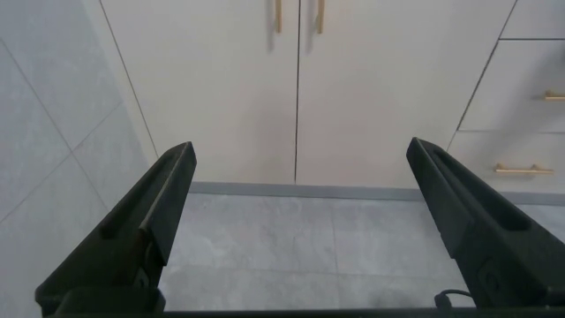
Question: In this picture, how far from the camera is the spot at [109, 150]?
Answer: ~25.5in

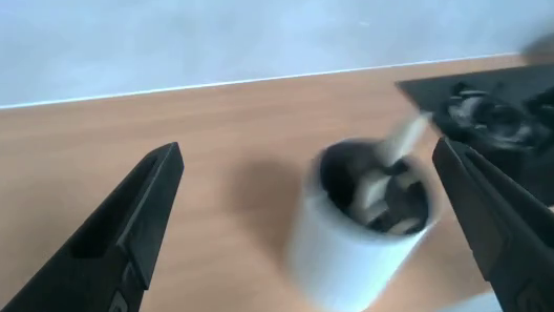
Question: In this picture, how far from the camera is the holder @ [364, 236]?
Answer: ~12.7in

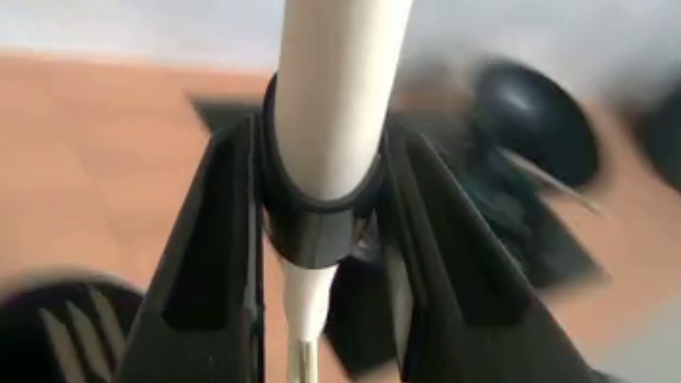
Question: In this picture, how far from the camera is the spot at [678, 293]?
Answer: ~45.0in

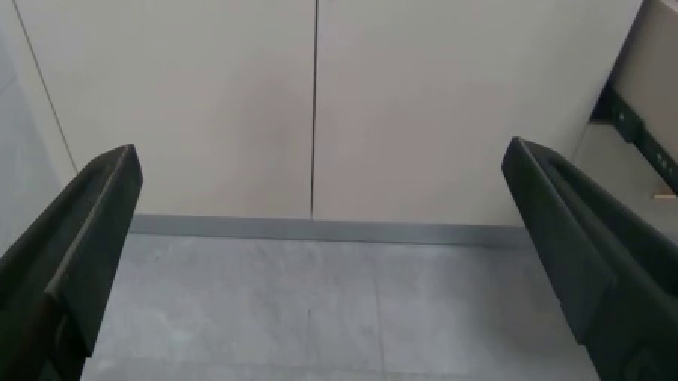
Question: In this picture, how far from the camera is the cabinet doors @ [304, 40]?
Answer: ~25.1in

